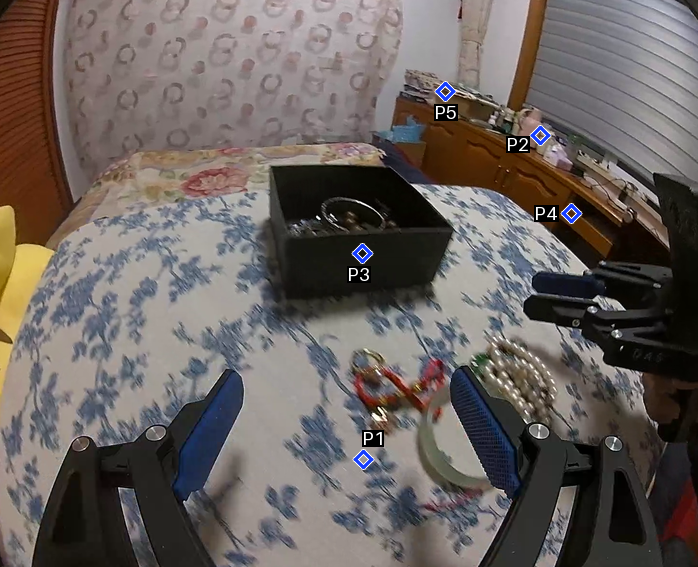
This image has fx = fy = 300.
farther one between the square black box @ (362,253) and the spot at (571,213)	the spot at (571,213)
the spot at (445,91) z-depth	60.1 inches
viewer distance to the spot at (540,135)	49.1 inches
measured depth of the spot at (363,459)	5.4 inches
